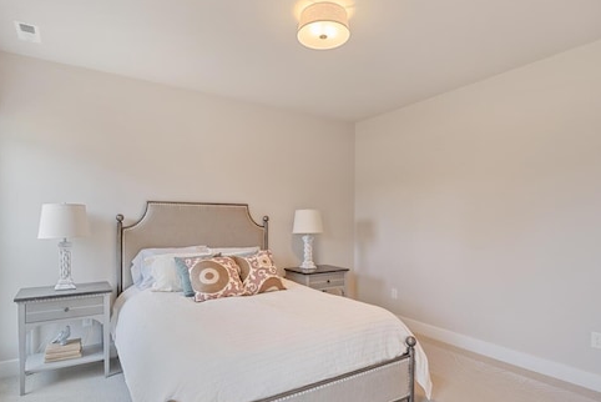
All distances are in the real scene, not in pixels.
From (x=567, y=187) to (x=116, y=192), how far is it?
3.97 metres

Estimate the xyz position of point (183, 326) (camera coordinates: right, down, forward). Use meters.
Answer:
(-0.70, 0.75, 2.10)

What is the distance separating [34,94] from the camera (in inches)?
123

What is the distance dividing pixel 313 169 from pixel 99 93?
255cm

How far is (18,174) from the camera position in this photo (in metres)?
3.02

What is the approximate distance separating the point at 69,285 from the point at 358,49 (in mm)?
3047

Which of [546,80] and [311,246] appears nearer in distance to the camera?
[546,80]

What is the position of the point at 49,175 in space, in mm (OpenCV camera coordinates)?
(-2191, -217, 3132)

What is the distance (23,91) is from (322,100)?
2856 millimetres

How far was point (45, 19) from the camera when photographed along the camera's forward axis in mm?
2551

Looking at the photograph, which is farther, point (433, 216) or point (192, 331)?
point (433, 216)

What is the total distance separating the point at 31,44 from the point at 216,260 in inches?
88.3

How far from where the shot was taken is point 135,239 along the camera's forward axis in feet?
11.2

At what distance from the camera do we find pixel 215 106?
4040 mm

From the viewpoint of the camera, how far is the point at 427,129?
166 inches

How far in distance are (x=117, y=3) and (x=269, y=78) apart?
1.49 meters

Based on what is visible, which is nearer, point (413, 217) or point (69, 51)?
point (69, 51)

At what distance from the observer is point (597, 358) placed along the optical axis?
2.79 meters

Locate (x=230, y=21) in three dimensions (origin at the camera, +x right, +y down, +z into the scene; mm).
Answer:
(-494, -1241, 2580)

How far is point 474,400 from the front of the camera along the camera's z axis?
2.61 m

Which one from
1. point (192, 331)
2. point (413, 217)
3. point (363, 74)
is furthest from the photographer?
point (413, 217)

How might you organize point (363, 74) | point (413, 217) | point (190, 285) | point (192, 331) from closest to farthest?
1. point (192, 331)
2. point (190, 285)
3. point (363, 74)
4. point (413, 217)

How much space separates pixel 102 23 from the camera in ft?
8.51
